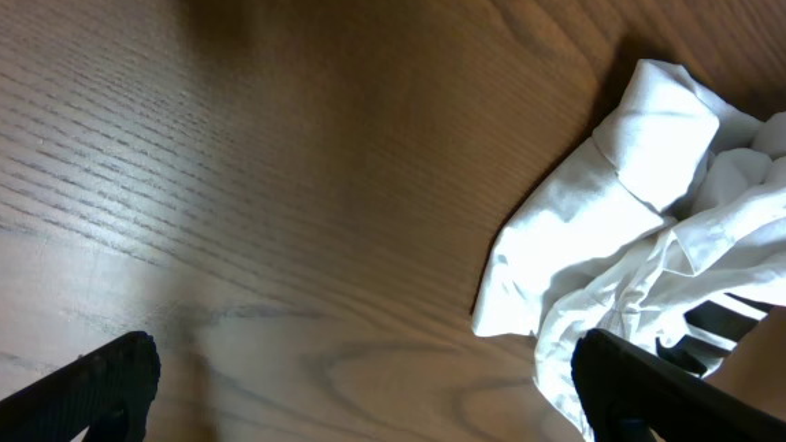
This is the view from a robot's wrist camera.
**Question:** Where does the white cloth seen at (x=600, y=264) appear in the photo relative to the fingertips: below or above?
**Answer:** above

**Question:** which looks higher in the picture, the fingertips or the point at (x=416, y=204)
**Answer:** the point at (x=416, y=204)

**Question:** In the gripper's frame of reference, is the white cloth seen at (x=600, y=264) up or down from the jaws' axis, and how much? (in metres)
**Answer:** 0.098 metres down

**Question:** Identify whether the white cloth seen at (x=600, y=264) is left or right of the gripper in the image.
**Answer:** right

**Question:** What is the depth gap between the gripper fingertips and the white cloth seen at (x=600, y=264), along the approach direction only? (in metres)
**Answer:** 0.174 metres

